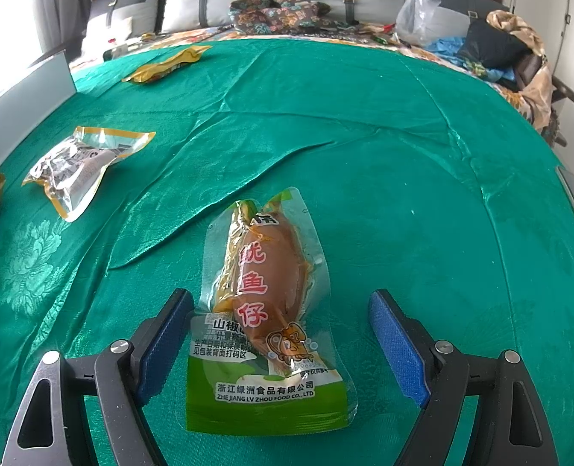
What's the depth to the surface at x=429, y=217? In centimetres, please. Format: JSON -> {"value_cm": 14.8}
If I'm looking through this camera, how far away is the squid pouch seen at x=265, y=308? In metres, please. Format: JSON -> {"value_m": 0.096}
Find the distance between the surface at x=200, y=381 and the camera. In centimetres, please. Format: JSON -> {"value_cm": 8.3}
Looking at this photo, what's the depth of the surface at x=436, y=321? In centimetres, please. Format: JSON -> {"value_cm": 10.9}
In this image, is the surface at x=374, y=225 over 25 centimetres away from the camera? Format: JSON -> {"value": false}
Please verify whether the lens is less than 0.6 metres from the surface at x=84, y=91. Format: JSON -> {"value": true}
